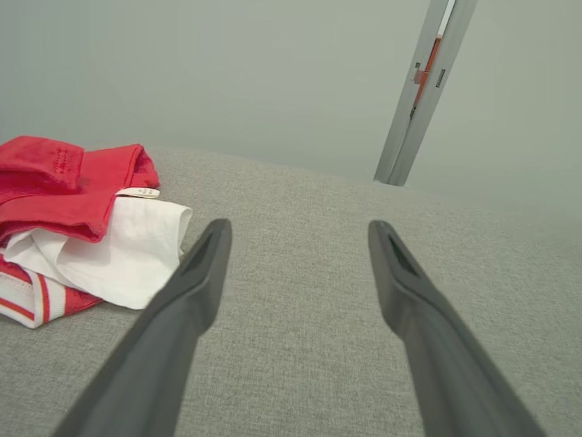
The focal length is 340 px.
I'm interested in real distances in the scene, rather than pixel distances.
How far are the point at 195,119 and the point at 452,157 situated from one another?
571 millimetres

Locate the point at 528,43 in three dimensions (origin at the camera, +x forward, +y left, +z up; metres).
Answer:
(0.617, -0.447, 0.329)

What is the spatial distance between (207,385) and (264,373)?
3.4cm

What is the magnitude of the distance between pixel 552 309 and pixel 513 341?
70 millimetres

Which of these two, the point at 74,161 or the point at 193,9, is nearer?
the point at 74,161

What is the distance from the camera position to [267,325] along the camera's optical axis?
0.233 m

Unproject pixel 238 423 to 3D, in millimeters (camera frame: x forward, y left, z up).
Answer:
(183, 28, -110)

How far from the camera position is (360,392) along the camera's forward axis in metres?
0.206

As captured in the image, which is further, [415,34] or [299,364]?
[415,34]

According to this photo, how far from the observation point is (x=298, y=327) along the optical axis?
23.5 centimetres

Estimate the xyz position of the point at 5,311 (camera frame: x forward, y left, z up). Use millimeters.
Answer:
(200, 173, -56)

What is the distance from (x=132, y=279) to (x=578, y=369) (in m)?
0.328

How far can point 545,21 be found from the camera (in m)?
0.596

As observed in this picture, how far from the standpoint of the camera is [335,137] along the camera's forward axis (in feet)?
2.427

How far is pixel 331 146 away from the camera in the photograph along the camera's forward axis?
751 mm

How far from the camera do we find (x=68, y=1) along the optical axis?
2.083 feet

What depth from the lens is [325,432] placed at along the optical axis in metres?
0.186

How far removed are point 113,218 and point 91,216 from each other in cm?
1.8

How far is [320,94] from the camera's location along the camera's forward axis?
0.694m

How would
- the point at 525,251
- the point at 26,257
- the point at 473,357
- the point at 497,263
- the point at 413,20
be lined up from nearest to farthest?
the point at 473,357 → the point at 26,257 → the point at 497,263 → the point at 525,251 → the point at 413,20

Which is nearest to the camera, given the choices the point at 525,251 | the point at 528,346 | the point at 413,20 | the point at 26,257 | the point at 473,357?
the point at 473,357

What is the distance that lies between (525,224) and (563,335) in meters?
0.207

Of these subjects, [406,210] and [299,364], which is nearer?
[299,364]
